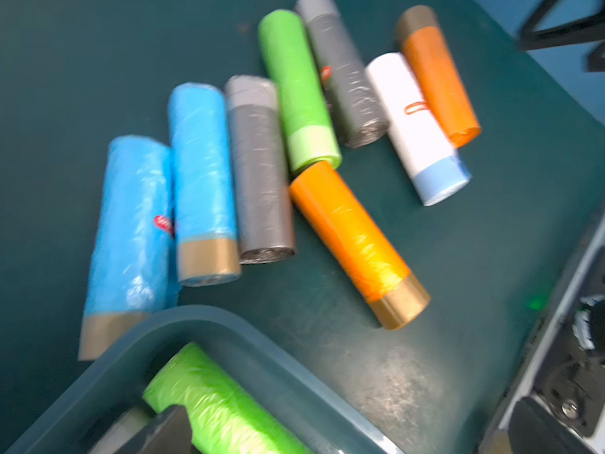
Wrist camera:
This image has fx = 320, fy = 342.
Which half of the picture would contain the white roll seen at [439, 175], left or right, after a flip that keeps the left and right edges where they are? right
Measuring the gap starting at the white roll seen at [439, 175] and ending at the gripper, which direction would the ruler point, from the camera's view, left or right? left
